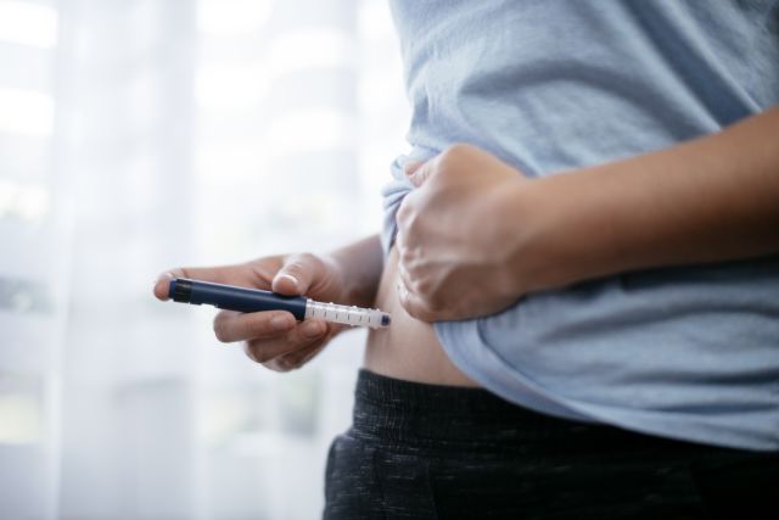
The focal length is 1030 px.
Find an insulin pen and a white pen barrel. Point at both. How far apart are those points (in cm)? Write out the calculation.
Insulin pen: at (272, 302), depth: about 65.6 cm
White pen barrel: at (346, 314), depth: about 65.5 cm
Offset in the image plane: about 4.8 cm
Depth offset = 65.6 - 65.5 = 0.1 cm
Total distance = sqrt(offset in the image plane^2 + depth offset^2) = sqrt(4.8^2 + 0.1^2) = 4.8 cm
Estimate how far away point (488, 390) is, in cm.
56.0
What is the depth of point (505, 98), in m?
0.585
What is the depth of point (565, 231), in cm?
51.1
